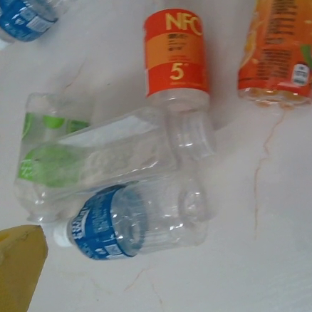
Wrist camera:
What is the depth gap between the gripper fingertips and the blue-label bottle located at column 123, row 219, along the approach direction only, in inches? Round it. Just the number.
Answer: 5
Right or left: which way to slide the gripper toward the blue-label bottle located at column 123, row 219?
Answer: left
